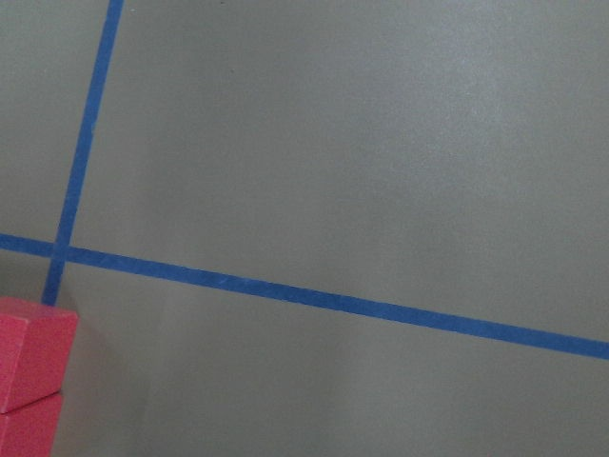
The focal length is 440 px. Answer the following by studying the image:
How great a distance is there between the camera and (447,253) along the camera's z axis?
273mm

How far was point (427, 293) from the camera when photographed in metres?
0.271

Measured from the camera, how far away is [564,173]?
0.899ft

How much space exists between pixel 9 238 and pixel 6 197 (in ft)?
0.092

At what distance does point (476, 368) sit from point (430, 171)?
124 millimetres

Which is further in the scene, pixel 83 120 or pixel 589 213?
pixel 83 120

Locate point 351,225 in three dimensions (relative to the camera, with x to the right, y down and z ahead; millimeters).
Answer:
(30, -1, 278)

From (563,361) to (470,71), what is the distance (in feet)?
0.618

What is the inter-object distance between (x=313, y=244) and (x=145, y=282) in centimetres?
11.1

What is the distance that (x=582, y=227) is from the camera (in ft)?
0.884

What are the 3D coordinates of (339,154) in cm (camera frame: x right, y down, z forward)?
(2.2, -4.7, 28.4)

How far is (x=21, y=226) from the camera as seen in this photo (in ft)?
0.957

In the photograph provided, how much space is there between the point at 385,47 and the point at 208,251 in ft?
0.583

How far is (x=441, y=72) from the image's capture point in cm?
28.6

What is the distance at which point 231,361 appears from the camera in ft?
0.895

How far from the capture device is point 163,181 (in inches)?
11.39

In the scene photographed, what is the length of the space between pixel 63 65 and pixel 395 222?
25.1cm

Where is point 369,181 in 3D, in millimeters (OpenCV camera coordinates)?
(42, -29, 281)

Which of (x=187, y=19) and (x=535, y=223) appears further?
(x=187, y=19)

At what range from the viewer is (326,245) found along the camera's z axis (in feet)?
0.912
